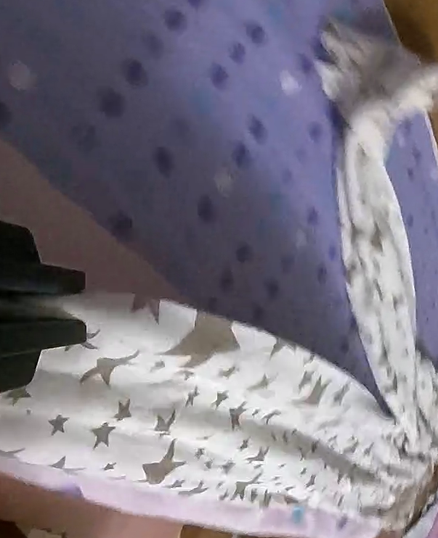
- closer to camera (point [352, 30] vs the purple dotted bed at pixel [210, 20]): purple dotted bed at pixel [210, 20]
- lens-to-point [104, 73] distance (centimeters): 18
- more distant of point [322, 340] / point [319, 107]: point [322, 340]
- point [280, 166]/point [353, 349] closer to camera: point [280, 166]
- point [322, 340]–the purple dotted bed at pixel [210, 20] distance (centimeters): 25
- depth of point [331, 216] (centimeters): 30
